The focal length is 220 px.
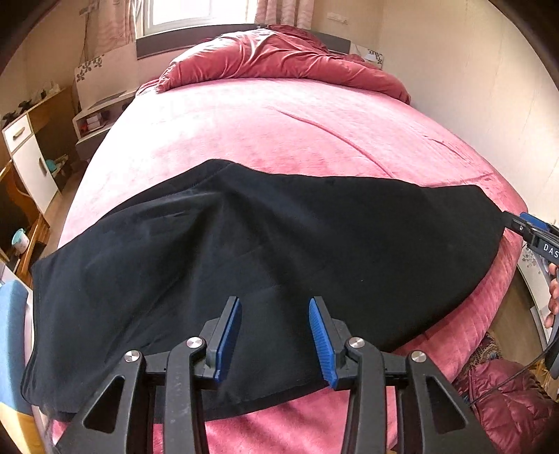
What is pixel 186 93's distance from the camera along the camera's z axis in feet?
2.071

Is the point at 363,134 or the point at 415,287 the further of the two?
the point at 363,134

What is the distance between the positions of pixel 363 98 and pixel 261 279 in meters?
1.012

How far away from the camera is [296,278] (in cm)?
17.7

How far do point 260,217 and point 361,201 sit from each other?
117mm

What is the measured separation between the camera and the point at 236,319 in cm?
10.2

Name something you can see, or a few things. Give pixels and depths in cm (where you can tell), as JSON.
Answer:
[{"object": "dark red jacket", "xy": [507, 402]}, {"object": "pink bed", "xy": [279, 122], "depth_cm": 42.0}]

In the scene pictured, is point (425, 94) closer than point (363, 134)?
No

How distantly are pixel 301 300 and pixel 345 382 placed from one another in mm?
103

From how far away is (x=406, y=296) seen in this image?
0.171 metres

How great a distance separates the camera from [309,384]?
5.17 inches

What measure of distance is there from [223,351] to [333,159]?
0.333m

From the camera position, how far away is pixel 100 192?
26.7 centimetres

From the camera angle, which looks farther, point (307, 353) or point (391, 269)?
point (391, 269)

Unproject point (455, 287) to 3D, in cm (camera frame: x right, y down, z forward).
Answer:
(20.2, 4.8, 17.7)

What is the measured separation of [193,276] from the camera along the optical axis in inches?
7.07

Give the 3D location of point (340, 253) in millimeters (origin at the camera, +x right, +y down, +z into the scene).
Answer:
(60, 8, 191)

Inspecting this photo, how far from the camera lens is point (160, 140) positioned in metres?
0.360
